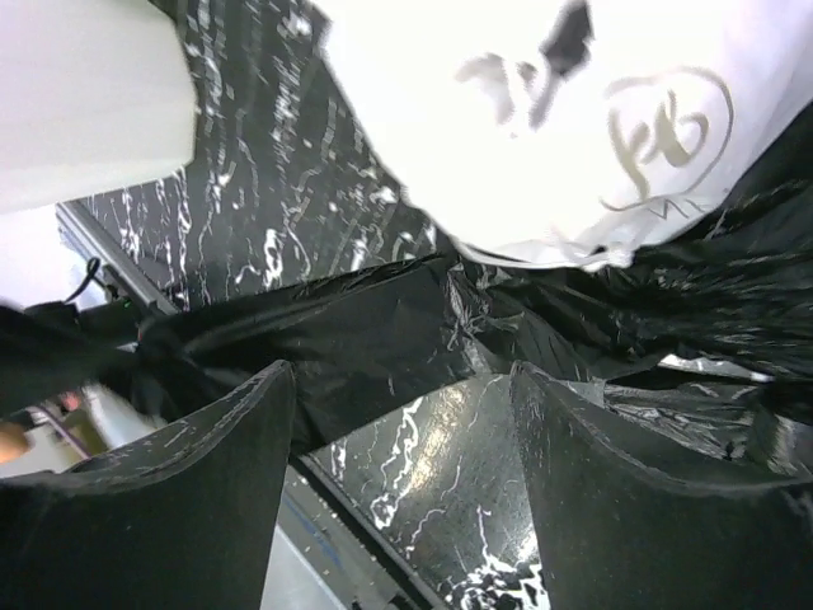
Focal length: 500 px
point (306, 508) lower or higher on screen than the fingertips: lower
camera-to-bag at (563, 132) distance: 139 mm
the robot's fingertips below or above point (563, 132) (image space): below
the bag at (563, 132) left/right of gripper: right
